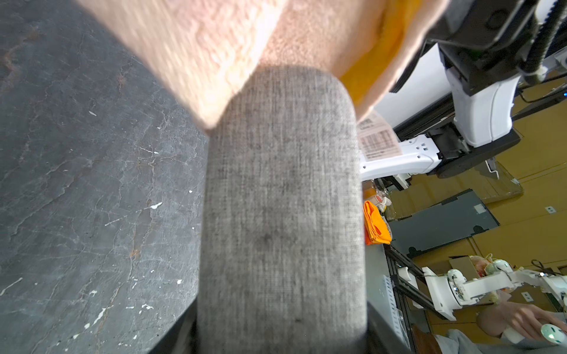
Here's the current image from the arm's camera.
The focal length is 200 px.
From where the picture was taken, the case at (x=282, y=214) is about 6.6 cm away.
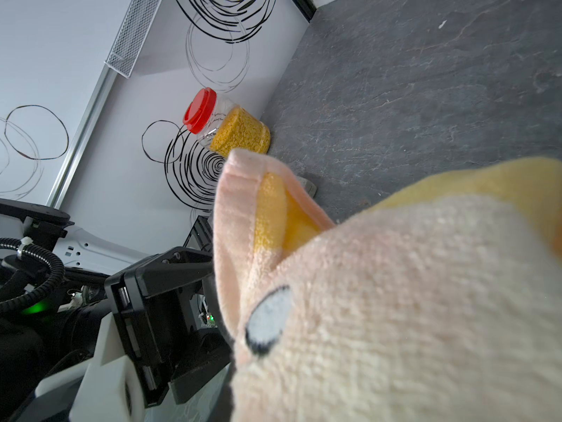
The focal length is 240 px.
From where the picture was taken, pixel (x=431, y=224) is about 5.4 cm away.
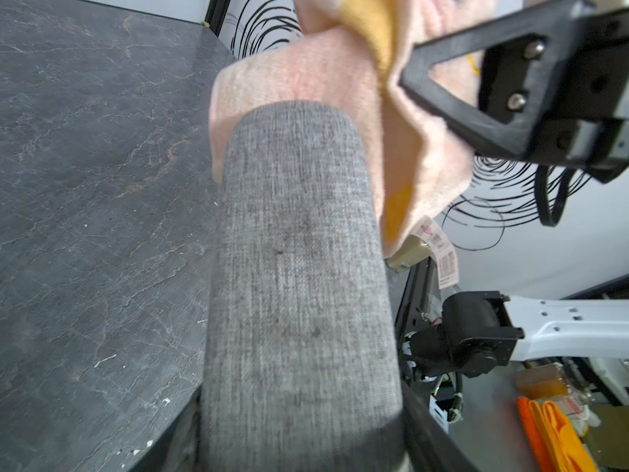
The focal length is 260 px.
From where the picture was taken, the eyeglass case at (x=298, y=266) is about 8.5 cm away.
